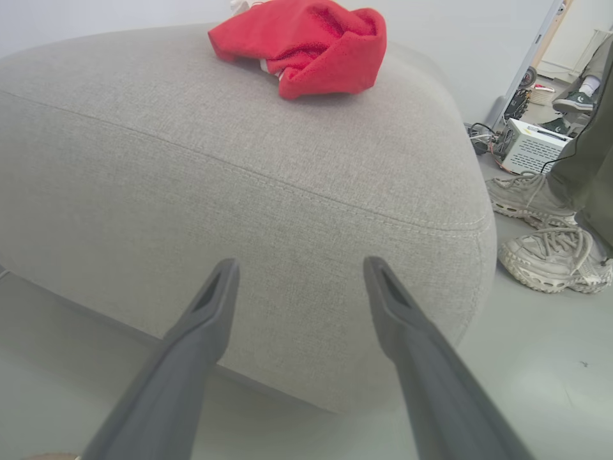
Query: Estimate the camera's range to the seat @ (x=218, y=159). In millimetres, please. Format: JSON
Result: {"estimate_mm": 244}
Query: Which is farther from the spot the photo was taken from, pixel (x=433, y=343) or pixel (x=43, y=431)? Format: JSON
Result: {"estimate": "pixel (x=43, y=431)"}
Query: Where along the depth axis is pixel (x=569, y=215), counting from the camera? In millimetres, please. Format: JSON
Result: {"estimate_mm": 854}
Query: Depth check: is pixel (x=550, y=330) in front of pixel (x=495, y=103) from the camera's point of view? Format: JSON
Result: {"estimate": true}
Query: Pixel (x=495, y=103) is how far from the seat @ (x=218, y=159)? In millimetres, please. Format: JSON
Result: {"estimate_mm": 1544}
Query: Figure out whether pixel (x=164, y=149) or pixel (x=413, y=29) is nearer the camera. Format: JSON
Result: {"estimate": "pixel (x=164, y=149)"}
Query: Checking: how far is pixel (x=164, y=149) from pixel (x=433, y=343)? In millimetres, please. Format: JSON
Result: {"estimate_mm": 243}
